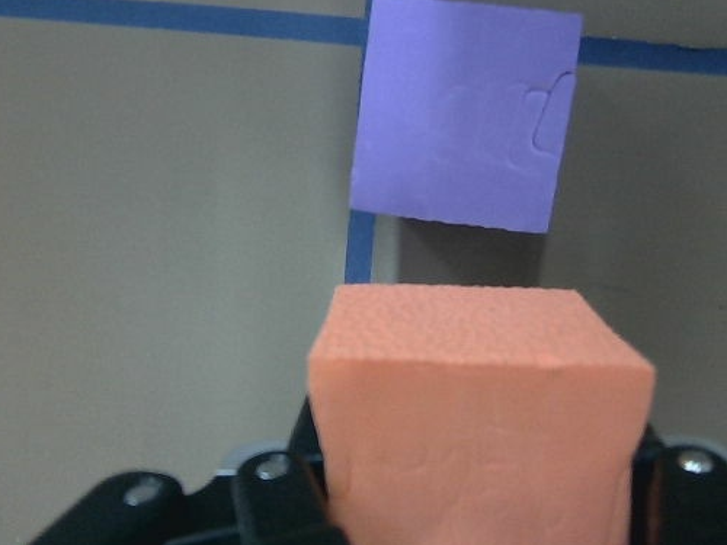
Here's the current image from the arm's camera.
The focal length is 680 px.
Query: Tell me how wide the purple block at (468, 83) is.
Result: 0.057 meters
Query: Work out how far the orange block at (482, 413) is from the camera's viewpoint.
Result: 0.116 meters
